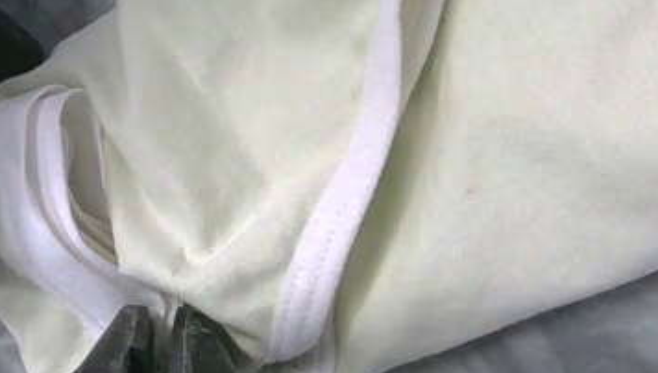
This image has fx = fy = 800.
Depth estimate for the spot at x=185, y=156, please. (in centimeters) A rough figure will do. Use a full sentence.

From where the picture was taken, the spot at x=185, y=156 is about 13 cm away.

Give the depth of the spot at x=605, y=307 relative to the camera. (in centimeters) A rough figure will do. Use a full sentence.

The distance from the camera to the spot at x=605, y=307 comes out to 12 cm.

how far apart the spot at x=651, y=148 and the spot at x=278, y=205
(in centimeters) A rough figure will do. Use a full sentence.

The Euclidean distance from the spot at x=651, y=148 to the spot at x=278, y=205 measures 5 cm.

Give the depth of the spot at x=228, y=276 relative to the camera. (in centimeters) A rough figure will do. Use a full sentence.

The spot at x=228, y=276 appears at a camera distance of 12 cm.

